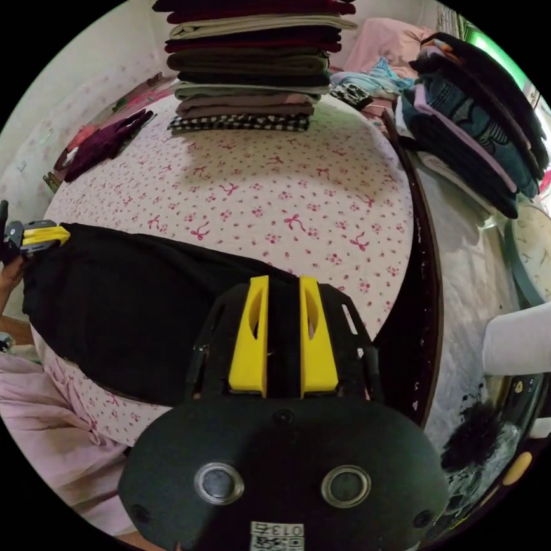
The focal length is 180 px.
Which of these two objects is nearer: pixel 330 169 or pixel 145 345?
pixel 145 345

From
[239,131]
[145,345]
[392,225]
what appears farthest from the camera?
[239,131]

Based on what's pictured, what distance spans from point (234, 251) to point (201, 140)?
1.387ft

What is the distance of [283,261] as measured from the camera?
1.008 feet

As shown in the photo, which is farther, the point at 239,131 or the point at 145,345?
the point at 239,131

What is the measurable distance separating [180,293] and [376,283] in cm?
34.7

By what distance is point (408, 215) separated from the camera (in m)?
0.345

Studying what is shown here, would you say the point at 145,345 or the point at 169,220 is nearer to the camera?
the point at 145,345

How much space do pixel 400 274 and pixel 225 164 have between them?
464mm

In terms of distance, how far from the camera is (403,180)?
1.260 ft

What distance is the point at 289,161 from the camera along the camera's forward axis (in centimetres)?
39.2

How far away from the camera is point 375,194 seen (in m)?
0.361

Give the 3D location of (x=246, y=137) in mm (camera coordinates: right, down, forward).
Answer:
(-86, -399, 432)

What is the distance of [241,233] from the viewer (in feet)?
1.068

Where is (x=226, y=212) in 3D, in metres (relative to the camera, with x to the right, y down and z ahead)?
(-0.098, -0.126, 0.342)

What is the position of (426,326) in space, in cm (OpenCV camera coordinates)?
(29.9, 10.0, 27.1)

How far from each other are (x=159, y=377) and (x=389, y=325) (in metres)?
0.417

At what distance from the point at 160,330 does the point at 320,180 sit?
443 mm

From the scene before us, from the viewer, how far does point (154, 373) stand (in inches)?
9.63

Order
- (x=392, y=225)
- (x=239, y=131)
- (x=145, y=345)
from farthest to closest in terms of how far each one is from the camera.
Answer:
1. (x=239, y=131)
2. (x=392, y=225)
3. (x=145, y=345)

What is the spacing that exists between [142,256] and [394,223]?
0.538 metres

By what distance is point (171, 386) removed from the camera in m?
0.241

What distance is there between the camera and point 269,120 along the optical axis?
422mm
